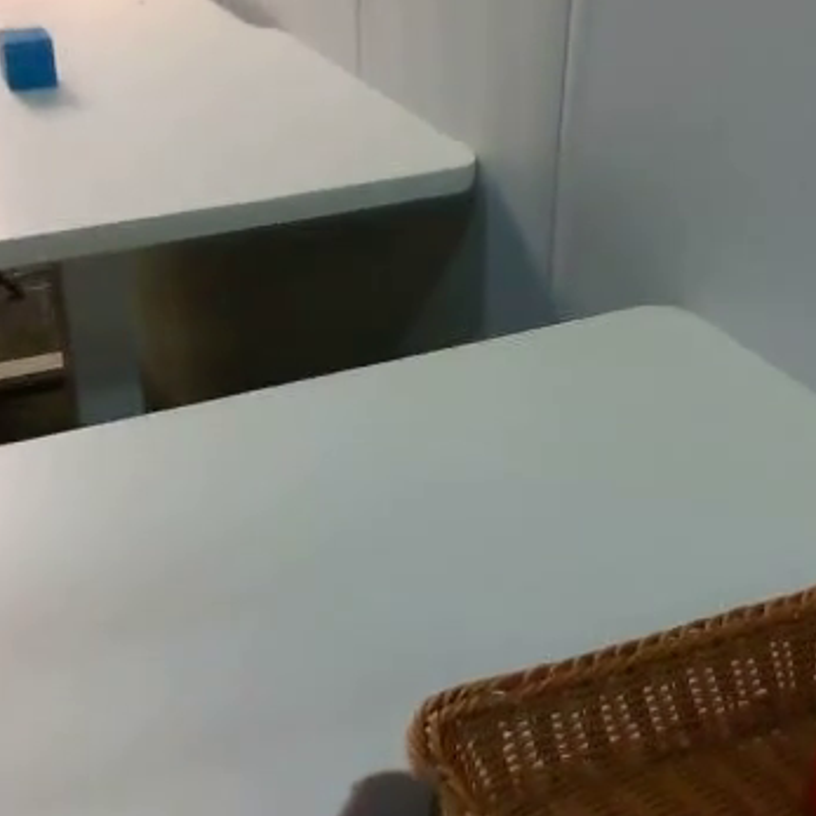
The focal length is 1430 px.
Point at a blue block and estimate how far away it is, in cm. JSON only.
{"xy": [24, 48], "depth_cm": 141.8}
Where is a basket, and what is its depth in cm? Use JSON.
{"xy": [621, 784], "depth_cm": 65.8}
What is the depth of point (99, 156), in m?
1.30
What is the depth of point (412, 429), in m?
0.94
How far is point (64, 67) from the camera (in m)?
1.51
